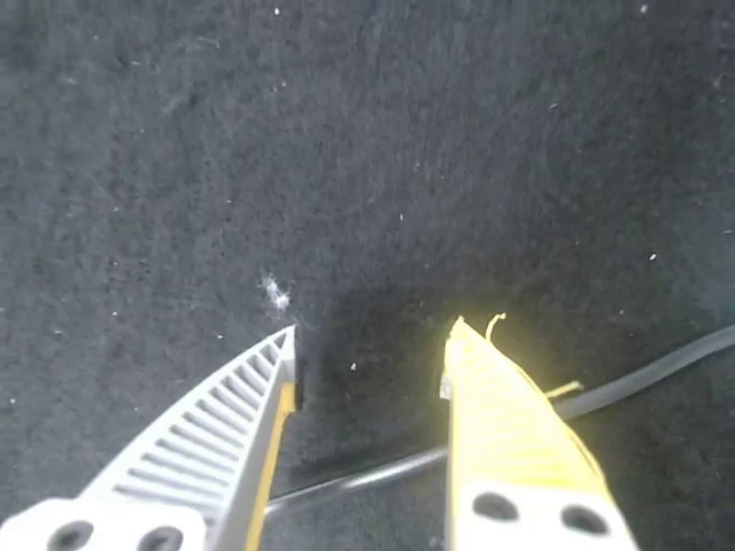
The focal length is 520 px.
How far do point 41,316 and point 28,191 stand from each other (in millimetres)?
32

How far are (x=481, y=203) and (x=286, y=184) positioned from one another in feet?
0.164

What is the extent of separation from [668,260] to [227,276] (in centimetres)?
11.4

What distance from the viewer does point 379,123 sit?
132 mm

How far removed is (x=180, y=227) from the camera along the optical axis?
0.134 m

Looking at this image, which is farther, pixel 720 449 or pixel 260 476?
pixel 720 449

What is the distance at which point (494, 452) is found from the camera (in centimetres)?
8.4

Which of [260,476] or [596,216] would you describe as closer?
[260,476]

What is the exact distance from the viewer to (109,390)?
137mm

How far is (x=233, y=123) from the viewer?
13.2cm

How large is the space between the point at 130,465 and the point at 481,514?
0.054 m

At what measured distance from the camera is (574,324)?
136 mm

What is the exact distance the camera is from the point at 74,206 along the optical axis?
13.4 cm

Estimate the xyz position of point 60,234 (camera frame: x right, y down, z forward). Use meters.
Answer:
(-0.075, -0.008, 0.135)

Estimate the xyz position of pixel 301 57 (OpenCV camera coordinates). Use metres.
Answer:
(-0.013, -0.052, 0.131)

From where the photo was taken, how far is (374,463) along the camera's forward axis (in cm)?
13.8

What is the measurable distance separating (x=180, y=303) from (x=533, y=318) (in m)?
0.091

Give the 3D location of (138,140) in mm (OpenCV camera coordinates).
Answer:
(-54, -32, 133)

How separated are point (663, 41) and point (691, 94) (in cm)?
1.5

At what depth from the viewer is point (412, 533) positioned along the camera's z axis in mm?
139

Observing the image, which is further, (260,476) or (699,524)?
(699,524)
